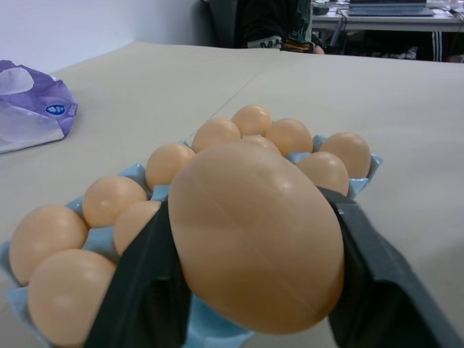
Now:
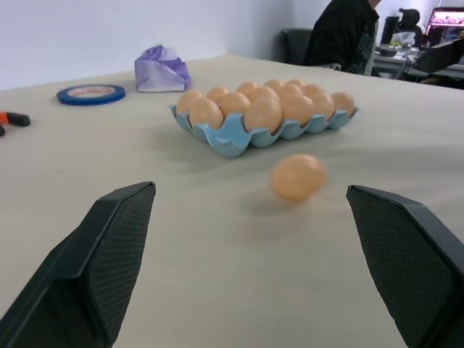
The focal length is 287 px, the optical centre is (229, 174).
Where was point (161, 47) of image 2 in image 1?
[4, 64]
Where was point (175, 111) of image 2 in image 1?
[9, 262]
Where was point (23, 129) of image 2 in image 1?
out of view
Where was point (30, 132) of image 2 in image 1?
out of view
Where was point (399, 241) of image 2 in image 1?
on the gripper
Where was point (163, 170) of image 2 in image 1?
out of view
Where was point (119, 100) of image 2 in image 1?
out of view
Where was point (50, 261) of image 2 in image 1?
on the gripper
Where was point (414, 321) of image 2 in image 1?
on the gripper
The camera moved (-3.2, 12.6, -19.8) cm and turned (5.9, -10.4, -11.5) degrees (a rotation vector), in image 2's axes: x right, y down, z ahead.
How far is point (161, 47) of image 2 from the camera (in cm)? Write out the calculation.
In image 1: (4, 64)
Lens distortion: small
Corrected for the turn = (4, 64) rotated by (-5.9, 10.4, 11.5) degrees = (103, 74)
Parallax in x = 103 - 161 = -58 px
Pixels from centre = 103 - 229 = -126 px
Depth = (focal length × move right - pixels from centre × move ahead) / parallax = (287 × (-3.2) - (-126) × (-19.8)) / (-58) = (-918.4 - 2494.8) / (-58) = -3413.2 / (-58) = 58.8 cm
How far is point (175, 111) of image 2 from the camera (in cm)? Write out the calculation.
In image 1: (9, 262)
Lens distortion: small
Corrected for the turn = (9, 262) rotated by (-5.9, 10.4, 11.5) degrees = (63, 246)
Parallax in y = 246 - 111 = 135 px
Pixels from centre = 246 - 174 = 72 px
Depth = (focal length × move down - pixels from centre × move ahead) / parallax = (287 × 12.6 - 72 × (-19.8)) / 135 = (3616.2 - (-1425.6)) / 135 = 5041.8 / 135 = 37.3 cm
